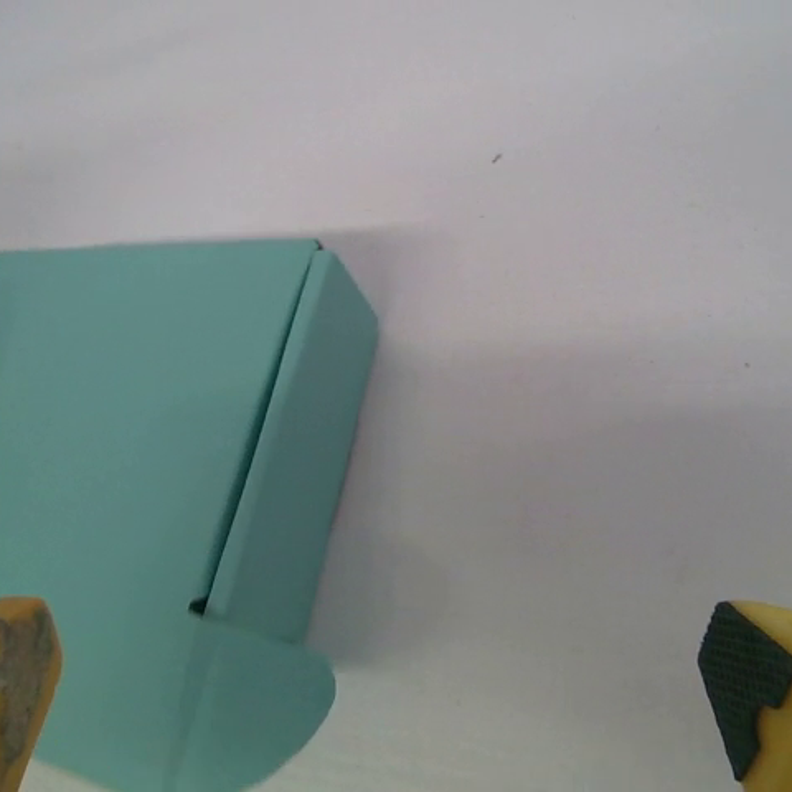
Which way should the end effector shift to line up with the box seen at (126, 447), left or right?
left
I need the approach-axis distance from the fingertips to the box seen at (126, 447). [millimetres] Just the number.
82
